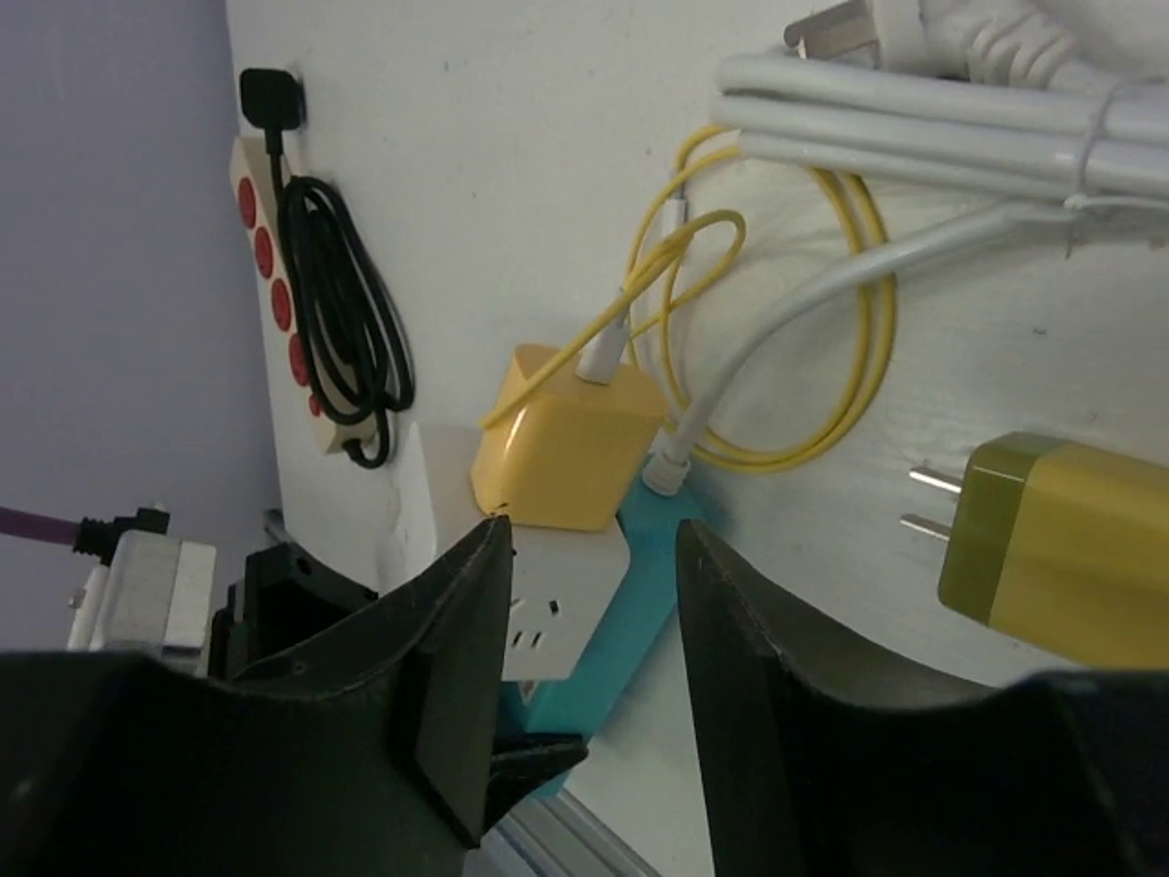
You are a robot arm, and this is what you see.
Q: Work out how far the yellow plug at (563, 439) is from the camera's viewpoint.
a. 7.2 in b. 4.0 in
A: a.
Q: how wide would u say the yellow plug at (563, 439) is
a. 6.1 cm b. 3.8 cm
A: b.
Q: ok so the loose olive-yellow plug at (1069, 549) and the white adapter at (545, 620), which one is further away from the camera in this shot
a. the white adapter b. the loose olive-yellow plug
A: a.
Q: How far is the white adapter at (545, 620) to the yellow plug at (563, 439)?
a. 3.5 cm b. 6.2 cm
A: b.
